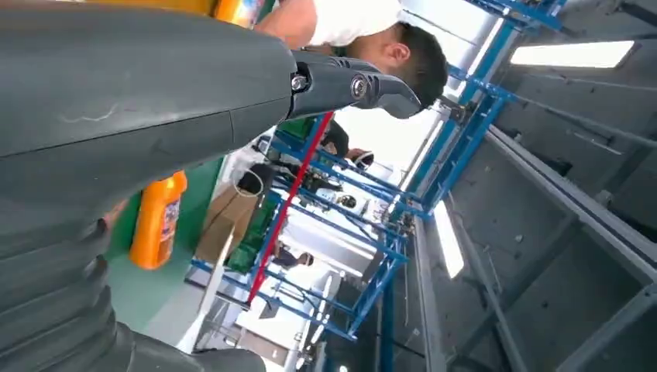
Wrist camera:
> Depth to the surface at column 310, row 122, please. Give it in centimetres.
288.1 cm
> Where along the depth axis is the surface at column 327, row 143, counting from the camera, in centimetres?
320.9 cm
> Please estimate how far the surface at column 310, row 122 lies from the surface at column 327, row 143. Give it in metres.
0.383 m
